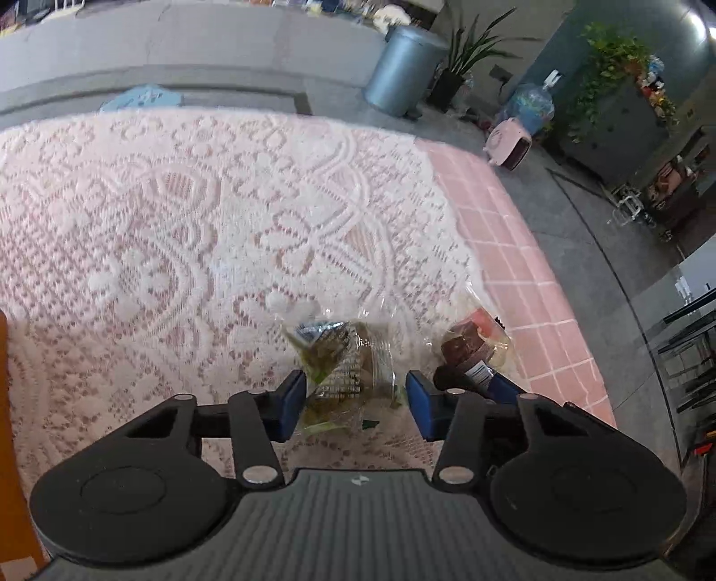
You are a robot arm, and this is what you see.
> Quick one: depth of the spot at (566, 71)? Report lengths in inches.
Depth: 60.9 inches.
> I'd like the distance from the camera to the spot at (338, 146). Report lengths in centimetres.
Maybe 30.0 centimetres.
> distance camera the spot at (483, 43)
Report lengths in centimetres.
120.8 centimetres or so.
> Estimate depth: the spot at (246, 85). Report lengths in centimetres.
Roughly 104.6 centimetres.
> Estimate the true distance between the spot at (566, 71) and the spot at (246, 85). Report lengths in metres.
approx 2.052 metres
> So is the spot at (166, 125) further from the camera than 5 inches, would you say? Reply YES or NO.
YES
